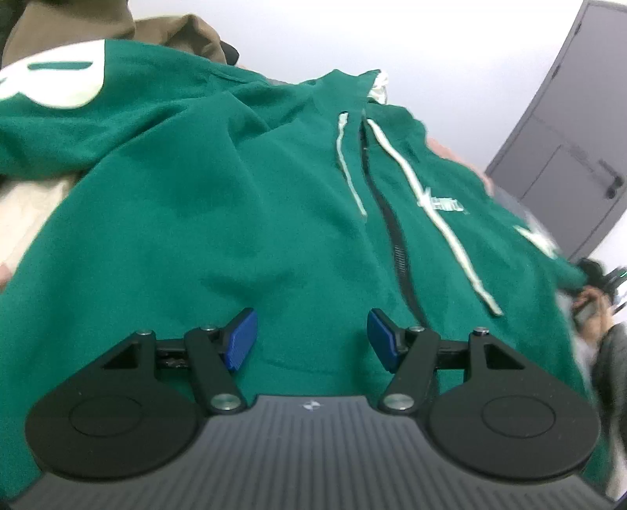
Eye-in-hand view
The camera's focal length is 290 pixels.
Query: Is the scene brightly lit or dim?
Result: Brightly lit
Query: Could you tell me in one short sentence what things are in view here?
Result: A green zip-up garment with white drawstrings is spread out beneath a black gripper with blue-tipped fingers, with some brown fabric, a grey door and part of a person's hand around it.
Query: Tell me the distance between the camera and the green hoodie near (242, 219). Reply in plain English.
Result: It's roughly 20.5cm from the lens.
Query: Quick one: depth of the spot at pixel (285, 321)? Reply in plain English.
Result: 18.0cm or so.
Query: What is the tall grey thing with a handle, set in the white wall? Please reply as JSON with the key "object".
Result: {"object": "door"}
